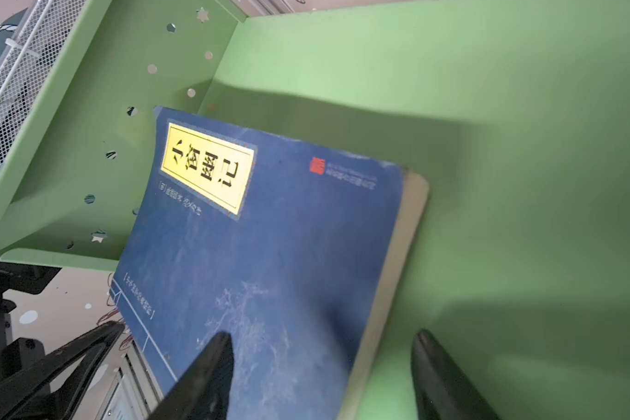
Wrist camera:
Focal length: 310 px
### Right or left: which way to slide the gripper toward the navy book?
Left

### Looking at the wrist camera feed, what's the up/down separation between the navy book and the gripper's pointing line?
0.6 centimeters up

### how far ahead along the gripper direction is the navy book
About 4.1 centimeters

